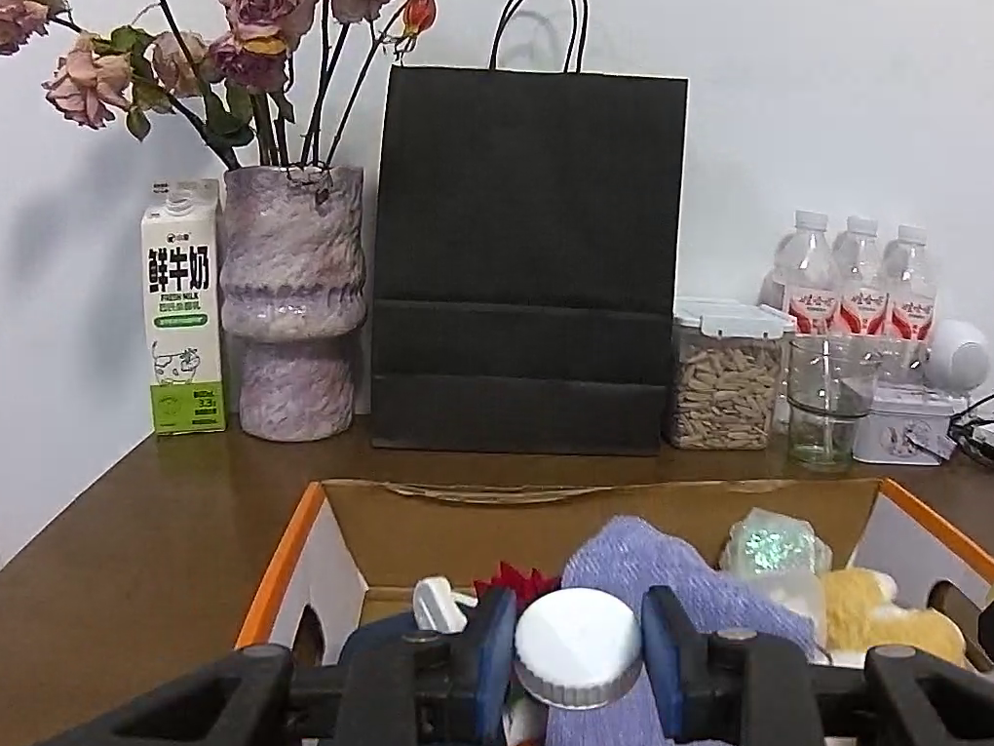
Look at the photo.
how wide would u say the black paper bag at <529, 260> is
Report lengths in centimeters. Use a full sentence.
The real-world width of the black paper bag at <529, 260> is close to 24.8 centimetres.
Which is closer: the cardboard box at <899, 529>, the white-capped bottle at <578, 646>? Use a full sentence.
In the comparison between the cardboard box at <899, 529> and the white-capped bottle at <578, 646>, the closer to the camera is the white-capped bottle.
I'd like to know the distance between the black paper bag at <529, 260> and the milk carton at <180, 314>. Report lengths in centimeters. Use a full sentence.
Going straight from the black paper bag at <529, 260> to the milk carton at <180, 314> covers 31.5 centimetres.
Please tell me the depth of the black paper bag at <529, 260> as seen from the camera. Report lengths in centimeters. Use a full sentence.
From the viewpoint of this photo, the black paper bag at <529, 260> is 58.3 centimetres away.
